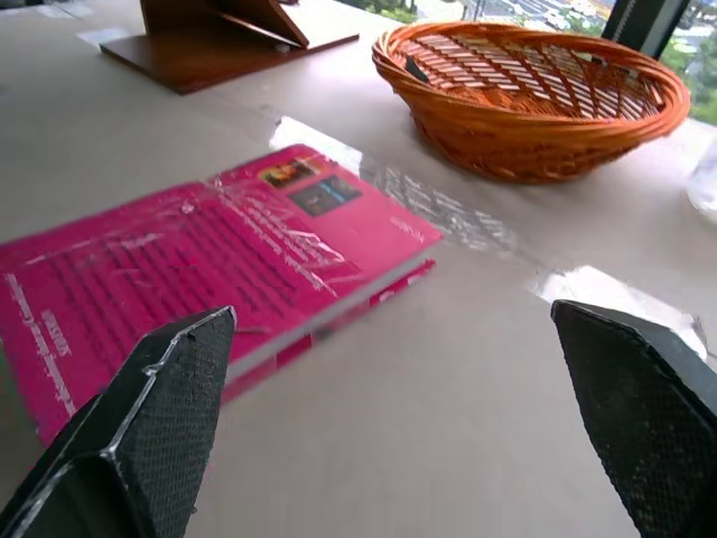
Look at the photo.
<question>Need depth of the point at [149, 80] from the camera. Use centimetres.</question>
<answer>44.2</answer>
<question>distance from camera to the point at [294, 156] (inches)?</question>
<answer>11.6</answer>
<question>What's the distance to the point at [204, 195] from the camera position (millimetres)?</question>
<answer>256</answer>
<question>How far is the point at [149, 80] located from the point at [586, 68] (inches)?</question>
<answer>16.1</answer>
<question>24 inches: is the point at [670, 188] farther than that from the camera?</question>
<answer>no</answer>
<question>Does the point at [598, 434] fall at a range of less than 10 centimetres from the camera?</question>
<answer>yes</answer>
